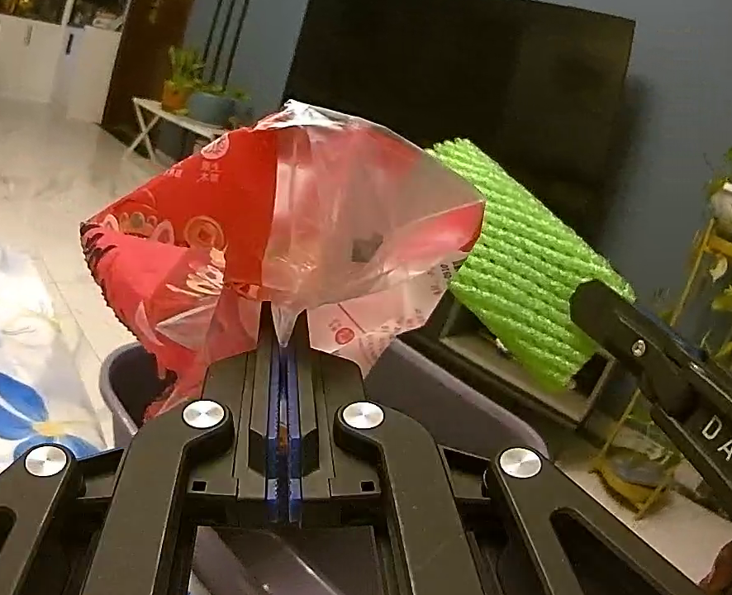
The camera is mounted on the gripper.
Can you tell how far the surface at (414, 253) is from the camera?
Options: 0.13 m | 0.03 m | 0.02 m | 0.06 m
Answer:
0.13 m
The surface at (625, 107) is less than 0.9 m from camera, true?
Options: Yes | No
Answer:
No
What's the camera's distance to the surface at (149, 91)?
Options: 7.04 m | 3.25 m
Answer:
3.25 m
